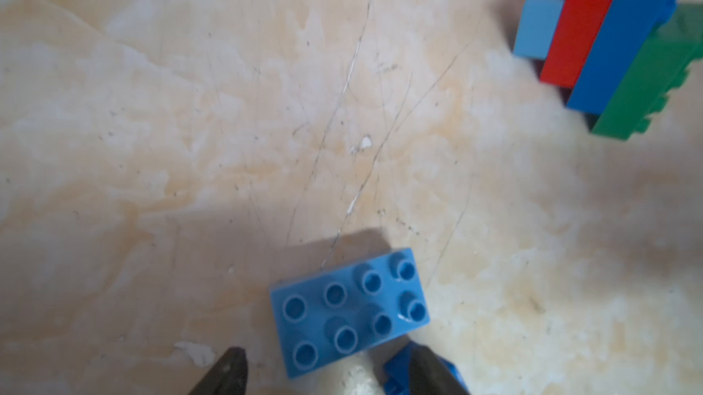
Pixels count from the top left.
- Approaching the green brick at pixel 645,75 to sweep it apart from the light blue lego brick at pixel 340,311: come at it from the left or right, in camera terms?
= left
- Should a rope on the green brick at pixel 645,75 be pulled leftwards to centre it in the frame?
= yes
